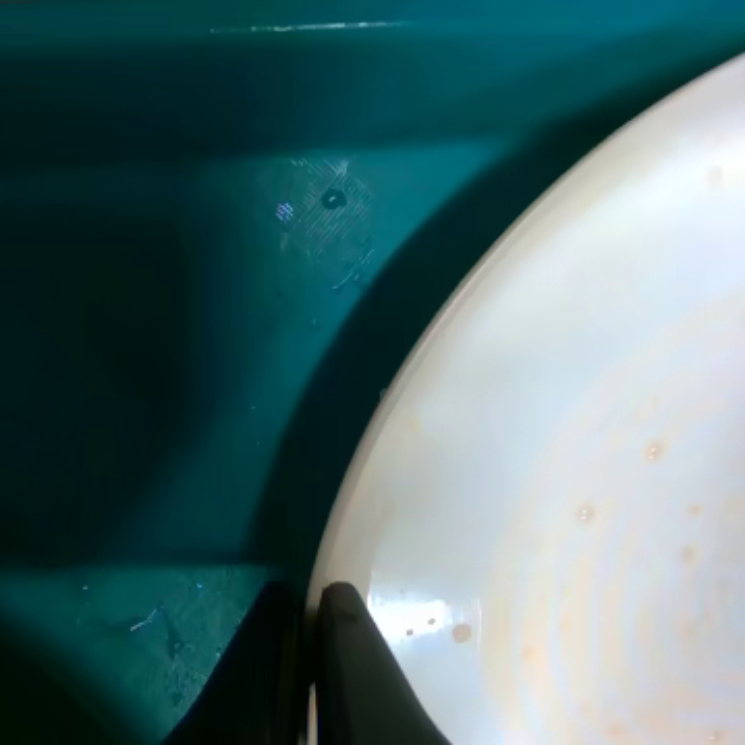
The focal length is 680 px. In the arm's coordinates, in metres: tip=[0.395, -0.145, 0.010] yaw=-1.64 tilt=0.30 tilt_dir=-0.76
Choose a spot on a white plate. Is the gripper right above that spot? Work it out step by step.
White plate: at (648, 536)
Where the gripper would land: (288, 568)
Offset right in the picture: about 0.063 m
Offset up in the picture: about 0.001 m
Picture right, in the arm's axes = (cos(yaw), sin(yaw)) = (cos(-1.64), sin(-1.64)) = (-0.069, -0.998)
Picture up, in the arm's axes = (-sin(yaw), cos(yaw)) = (0.998, -0.069)
Move = offset right * picture right + offset up * picture up = 0.063 * (-0.069, -0.998) + 0.001 * (0.998, -0.069) = (-0.003, -0.063) m
New position = tip + move = (0.395, -0.145) + (-0.003, -0.063) = (0.392, -0.208) m
Length of the move = sqrt((-0.003)^2 + (-0.063)^2) = 0.063 m
Lined up (within 0.02 m)? 0.063 >= 0.02, so no
